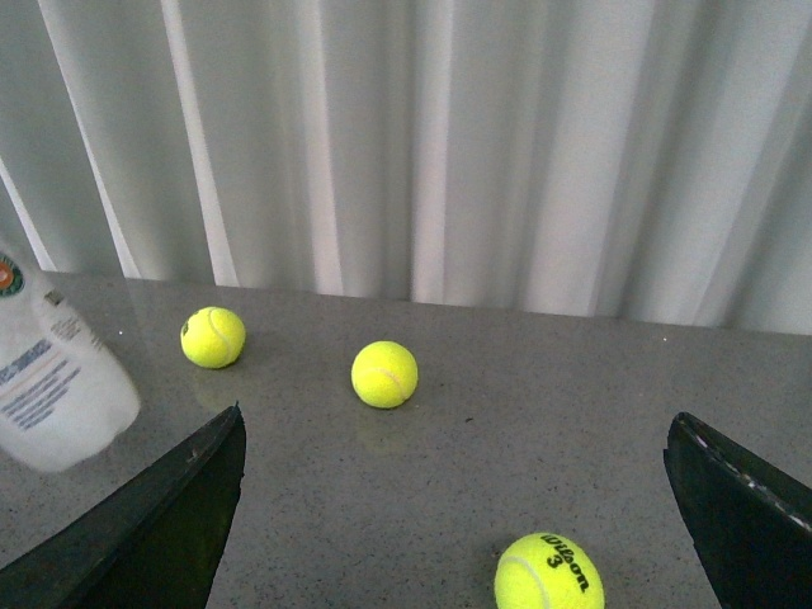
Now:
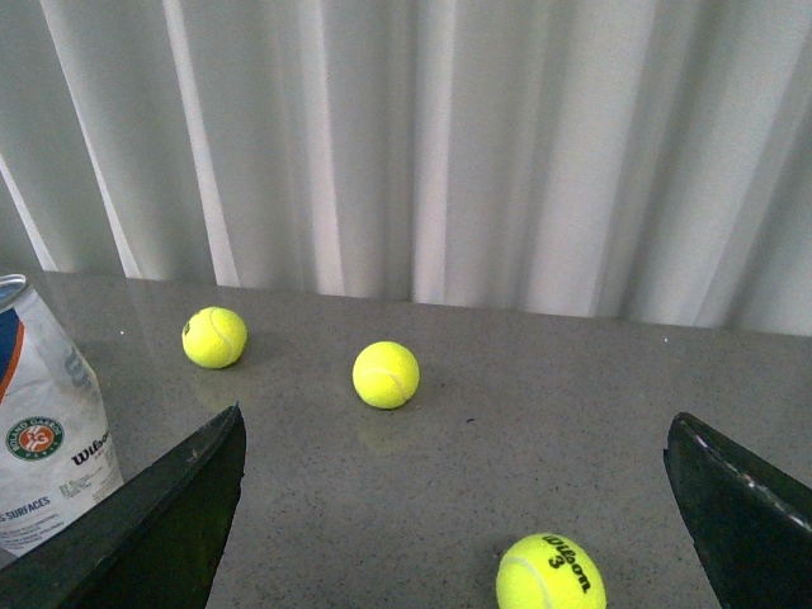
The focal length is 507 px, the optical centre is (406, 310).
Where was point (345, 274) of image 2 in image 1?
[344, 274]
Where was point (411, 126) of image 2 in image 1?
[410, 125]
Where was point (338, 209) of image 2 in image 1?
[336, 209]
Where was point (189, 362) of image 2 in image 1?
[188, 362]
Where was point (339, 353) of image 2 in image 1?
[338, 353]
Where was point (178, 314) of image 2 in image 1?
[176, 314]
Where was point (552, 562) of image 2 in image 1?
[550, 562]
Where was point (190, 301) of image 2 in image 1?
[189, 301]
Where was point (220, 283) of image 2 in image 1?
[218, 283]
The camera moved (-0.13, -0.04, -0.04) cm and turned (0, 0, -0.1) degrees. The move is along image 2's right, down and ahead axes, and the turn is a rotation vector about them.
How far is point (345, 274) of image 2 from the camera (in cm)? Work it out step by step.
Match in image 1: (344, 274)
Lens distortion: small
Corrected for the turn = (344, 274) rotated by (0, 0, 0.1) degrees = (344, 274)
Disparity in x = 344 - 345 = -1 px, too small to triangulate
Depth by eye ~ 70.5 cm
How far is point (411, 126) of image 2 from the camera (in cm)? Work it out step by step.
Match in image 1: (410, 125)
Lens distortion: small
Corrected for the turn = (410, 125) rotated by (0, 0, 0.1) degrees = (410, 125)
Disparity in x = 410 - 411 = -1 px, too small to triangulate
Depth by eye ~ 60.5 cm
